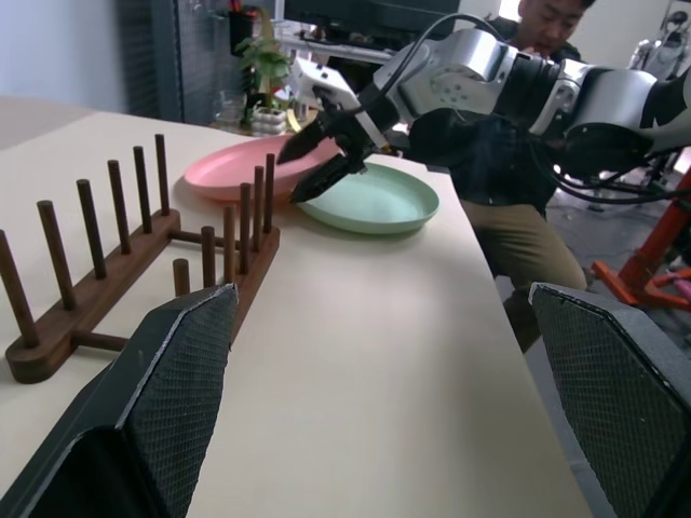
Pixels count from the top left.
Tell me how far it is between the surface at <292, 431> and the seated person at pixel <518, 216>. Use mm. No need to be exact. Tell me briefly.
Close to 885mm.
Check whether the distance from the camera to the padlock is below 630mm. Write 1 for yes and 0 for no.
No padlock in view, so I can't say.
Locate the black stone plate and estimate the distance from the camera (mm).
No black stone plate in view, so I can't say.
